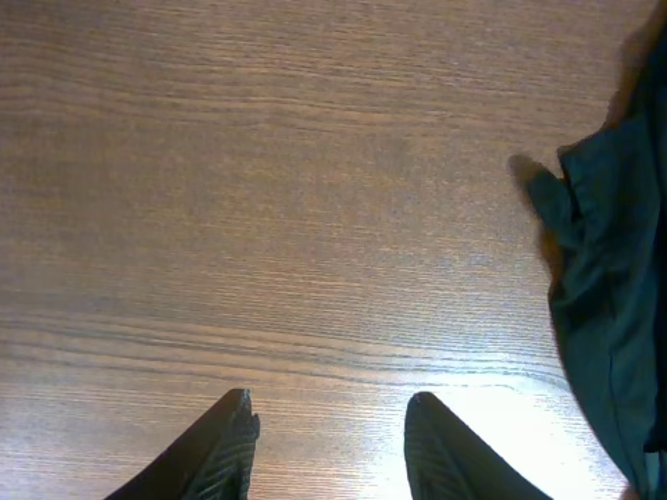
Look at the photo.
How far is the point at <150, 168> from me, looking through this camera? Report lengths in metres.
It's roughly 0.292 metres from the lens.
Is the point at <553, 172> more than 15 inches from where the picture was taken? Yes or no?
No
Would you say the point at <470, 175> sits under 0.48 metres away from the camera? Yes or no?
Yes
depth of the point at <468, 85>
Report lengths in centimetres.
Close to 29.6 centimetres.
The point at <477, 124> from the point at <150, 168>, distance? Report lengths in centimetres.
roughly 21.7 centimetres
